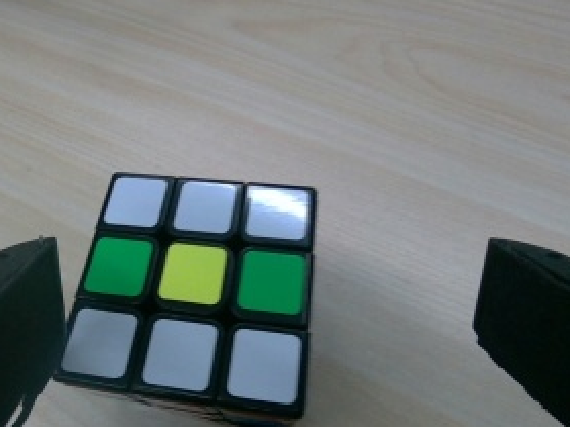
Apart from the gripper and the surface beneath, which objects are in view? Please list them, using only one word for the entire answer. Cube
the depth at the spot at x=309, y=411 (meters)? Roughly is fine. 0.14
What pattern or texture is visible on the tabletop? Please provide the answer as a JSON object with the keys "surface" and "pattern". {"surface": "tabletop", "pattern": "wood grain"}
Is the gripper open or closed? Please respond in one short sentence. The gripper is open.
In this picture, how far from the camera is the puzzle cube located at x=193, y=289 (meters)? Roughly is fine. 0.11
